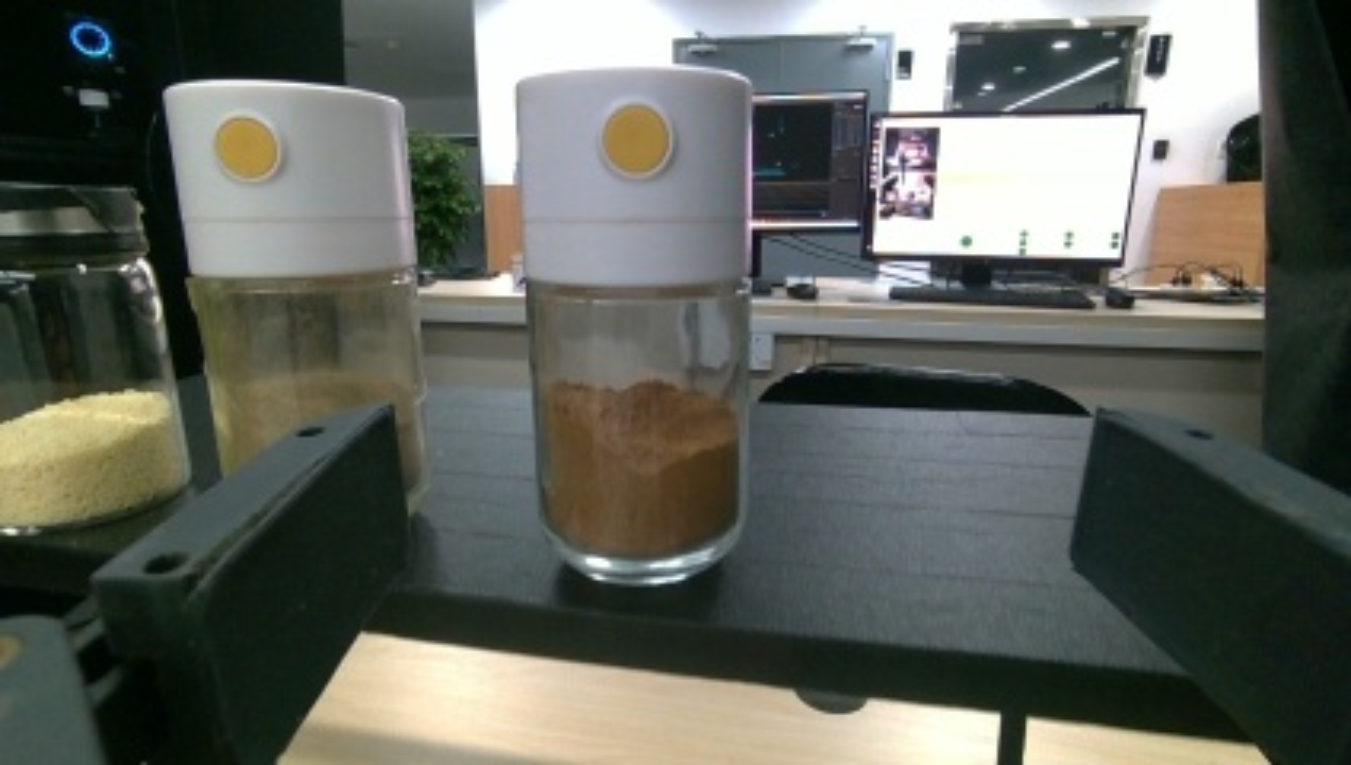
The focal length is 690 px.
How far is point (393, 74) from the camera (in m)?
4.795
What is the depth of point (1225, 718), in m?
0.151
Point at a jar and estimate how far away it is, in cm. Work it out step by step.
Position in the image: (90, 422)
Endpoints: (95, 189), (95, 521)
Apparent size = 521 − 189 = 332 px
Actual size ≈ 10.5 cm
Depth = focal length × actual size / apparent size = 690 × 10.5 / 332 = 21.8 cm
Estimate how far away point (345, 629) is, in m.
0.079
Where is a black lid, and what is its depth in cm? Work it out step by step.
Position in the image: (58, 218)
Endpoints: (73, 186), (73, 253)
Apparent size = 253 − 186 = 67 px
Actual size ≈ 2.0 cm
Depth = focal length × actual size / apparent size = 690 × 2.0 / 67 = 20.6 cm
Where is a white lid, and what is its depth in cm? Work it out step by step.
Position in the image: (288, 148)
Endpoints: (289, 84), (289, 275)
Apparent size = 275 − 84 = 191 px
Actual size ≈ 4.7 cm
Depth = focal length × actual size / apparent size = 690 × 4.7 / 191 = 17.0 cm
